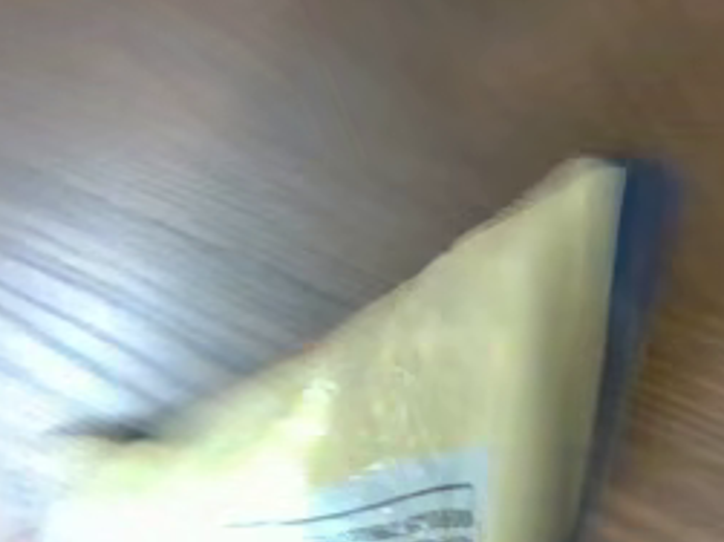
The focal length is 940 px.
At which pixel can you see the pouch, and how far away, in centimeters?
[347,523], 22.2 centimeters

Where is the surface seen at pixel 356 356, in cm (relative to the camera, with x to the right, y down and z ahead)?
(-0.1, 1.9, 21.2)

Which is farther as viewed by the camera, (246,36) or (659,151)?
(246,36)

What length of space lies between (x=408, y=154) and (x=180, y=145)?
61mm

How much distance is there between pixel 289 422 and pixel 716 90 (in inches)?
4.84

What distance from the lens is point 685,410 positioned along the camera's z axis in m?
0.17

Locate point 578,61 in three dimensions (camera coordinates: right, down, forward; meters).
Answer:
(0.041, -0.039, 0.174)

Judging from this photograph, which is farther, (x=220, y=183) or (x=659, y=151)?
(x=220, y=183)

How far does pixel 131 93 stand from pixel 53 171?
0.114ft

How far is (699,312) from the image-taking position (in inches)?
6.71

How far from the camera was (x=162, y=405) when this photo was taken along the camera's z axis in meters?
0.25

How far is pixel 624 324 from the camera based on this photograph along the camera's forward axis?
178 millimetres

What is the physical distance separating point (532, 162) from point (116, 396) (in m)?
0.14

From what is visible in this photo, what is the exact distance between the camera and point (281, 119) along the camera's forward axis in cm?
21.2

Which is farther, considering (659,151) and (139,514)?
(139,514)

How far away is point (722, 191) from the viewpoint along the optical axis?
0.16 m

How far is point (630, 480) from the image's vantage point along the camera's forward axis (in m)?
0.18

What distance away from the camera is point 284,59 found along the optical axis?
0.21 meters
